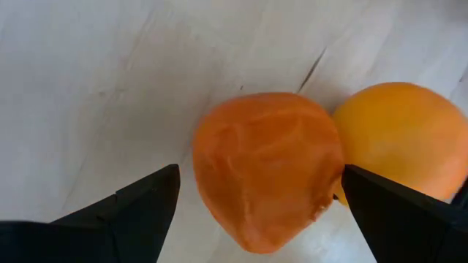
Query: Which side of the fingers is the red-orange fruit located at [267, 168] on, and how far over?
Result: right 0.2 centimeters
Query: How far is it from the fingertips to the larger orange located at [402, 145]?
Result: 8.0 centimeters
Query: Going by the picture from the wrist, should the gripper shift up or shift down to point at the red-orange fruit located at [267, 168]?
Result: up
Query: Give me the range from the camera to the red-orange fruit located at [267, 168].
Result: 9.2 centimeters
